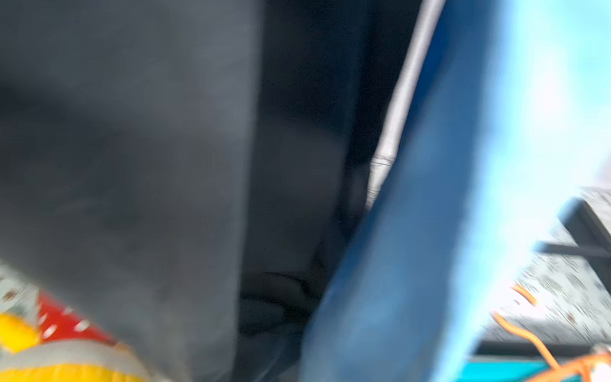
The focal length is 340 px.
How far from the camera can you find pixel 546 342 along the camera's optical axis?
0.372 metres

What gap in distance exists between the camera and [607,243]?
497 mm

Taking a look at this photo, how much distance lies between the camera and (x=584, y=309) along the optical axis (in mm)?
422

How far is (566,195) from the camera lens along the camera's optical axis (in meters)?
0.059

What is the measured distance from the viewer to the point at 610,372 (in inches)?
10.19

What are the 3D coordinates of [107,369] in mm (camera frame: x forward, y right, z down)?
(265, -153, 132)

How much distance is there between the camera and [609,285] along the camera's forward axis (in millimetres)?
457

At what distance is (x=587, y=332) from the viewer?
15.66 inches

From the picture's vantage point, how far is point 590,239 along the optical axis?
520mm

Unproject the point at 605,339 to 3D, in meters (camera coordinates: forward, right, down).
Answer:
(0.392, 0.397, 0.184)

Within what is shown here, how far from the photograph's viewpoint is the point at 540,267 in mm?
467

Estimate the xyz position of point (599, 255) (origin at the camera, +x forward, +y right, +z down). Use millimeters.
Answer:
(483, 466, 95)
